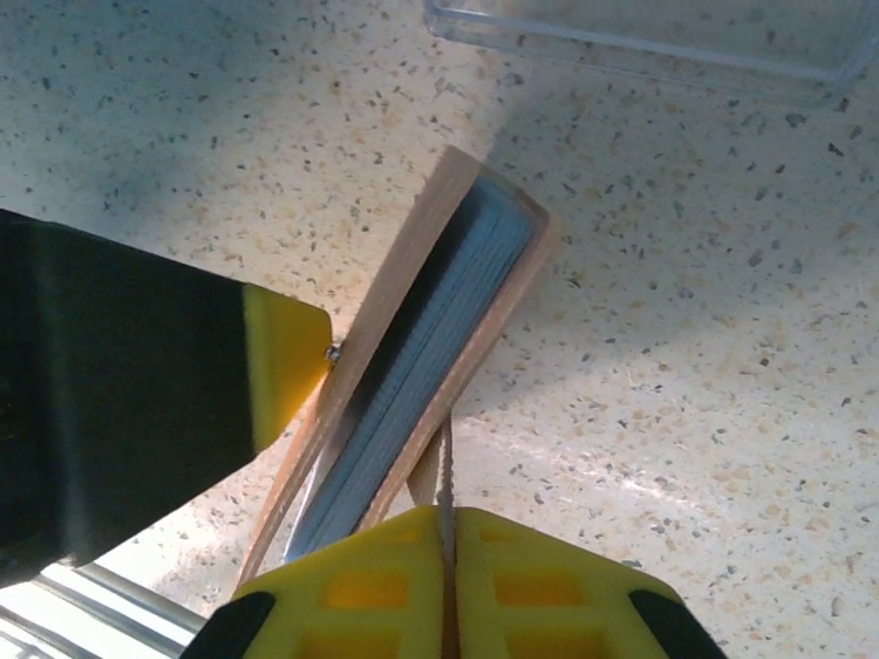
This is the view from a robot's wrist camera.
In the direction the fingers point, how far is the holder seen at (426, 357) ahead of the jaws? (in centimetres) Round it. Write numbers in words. One centimetre
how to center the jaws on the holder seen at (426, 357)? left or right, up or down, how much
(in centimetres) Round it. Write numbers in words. Left: zero centimetres, up: three centimetres
